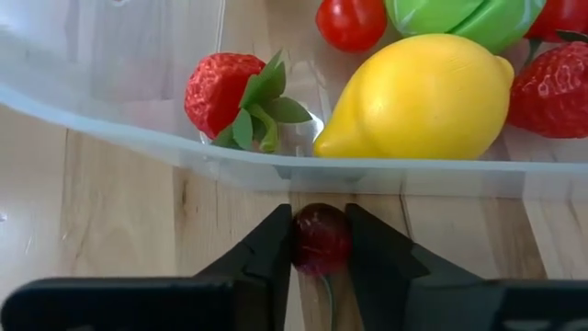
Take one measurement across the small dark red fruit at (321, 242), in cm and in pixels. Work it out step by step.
True size ≈ 2.3 cm
Opposite edges: (321, 275), (323, 203)
Apparent size = √((323 - 321)² + (275 - 203)²) = 72 px
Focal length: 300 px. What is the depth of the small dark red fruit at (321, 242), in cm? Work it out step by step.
Distance = focal length × true size / apparent size = 300 × 2.3 / 72 = 9.6 cm
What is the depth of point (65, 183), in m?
0.11
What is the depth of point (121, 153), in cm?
11.5
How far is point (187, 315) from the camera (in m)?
0.04
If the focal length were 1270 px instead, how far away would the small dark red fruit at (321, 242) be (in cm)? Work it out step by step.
Distance = focal length × true size / apparent size = 1270 × 2.3 / 72 = 40.6 cm
